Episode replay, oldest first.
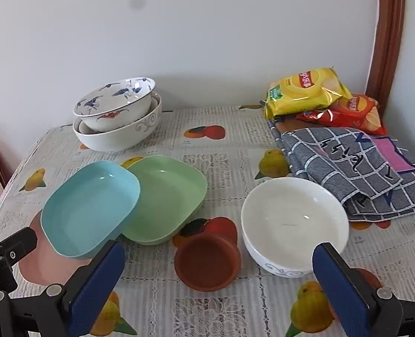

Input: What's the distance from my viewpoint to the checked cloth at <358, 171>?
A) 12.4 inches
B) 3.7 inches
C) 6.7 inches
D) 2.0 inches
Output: A
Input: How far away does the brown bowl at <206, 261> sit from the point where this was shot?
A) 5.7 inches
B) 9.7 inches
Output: B
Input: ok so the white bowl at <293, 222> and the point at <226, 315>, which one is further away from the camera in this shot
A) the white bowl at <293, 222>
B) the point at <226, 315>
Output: A
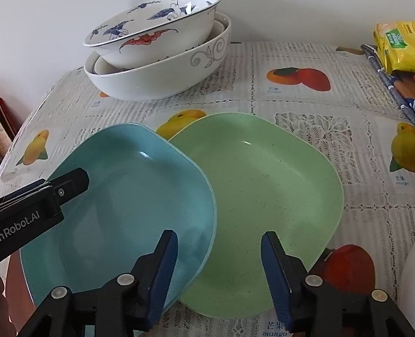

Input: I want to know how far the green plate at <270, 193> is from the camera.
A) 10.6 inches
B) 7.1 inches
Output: B
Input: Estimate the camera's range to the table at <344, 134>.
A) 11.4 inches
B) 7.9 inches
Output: B
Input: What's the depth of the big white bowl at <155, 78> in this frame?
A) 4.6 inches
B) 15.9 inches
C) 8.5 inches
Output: C
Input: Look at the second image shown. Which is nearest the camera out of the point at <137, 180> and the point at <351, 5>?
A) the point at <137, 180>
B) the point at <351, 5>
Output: A
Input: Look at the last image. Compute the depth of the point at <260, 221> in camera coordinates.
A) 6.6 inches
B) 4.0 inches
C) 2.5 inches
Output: A
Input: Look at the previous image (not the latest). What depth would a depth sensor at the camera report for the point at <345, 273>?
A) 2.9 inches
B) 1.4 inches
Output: A
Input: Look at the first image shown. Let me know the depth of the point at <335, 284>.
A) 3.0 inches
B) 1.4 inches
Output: A
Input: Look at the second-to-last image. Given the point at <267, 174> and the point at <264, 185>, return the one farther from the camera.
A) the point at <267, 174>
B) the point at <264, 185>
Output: A
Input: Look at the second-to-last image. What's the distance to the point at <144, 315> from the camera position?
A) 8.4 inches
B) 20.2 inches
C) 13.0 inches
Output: A
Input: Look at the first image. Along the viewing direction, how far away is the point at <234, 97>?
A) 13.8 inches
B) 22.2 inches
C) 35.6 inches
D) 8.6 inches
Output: B
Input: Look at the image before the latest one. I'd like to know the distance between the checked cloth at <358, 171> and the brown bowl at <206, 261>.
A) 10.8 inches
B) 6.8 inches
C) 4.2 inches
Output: A
